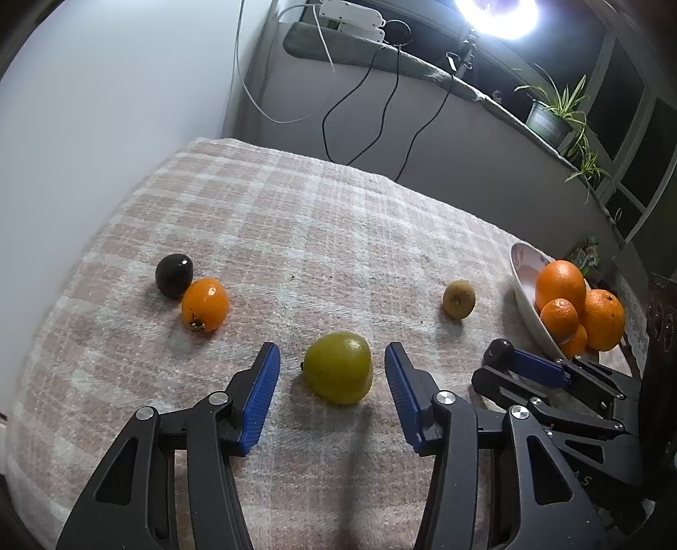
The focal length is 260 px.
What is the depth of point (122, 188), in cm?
16.9
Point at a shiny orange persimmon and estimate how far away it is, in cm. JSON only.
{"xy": [205, 303], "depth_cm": 11.1}
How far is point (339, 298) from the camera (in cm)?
16.1
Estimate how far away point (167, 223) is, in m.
0.156
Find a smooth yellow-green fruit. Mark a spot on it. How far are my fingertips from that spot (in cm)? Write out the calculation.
Where the fingertips would meet: at (333, 349), depth ≈ 13.1 cm
Smooth yellow-green fruit: at (338, 367), depth ≈ 10.6 cm
Ahead = object depth − fingertip depth = 10.6 − 13.1 = -2.5 cm
Right of the fingertips ≈ 0.2 cm
Down from the fingertips ≈ 0.1 cm
Straight-line distance = √(ahead² + right² + down²) = √((-2.5)² + 0.2² + 0.1²) = 2.5 cm
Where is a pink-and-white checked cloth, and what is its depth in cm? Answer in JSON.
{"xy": [296, 220], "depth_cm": 19.7}
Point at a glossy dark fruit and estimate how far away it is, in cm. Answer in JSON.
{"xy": [174, 275], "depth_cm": 11.8}
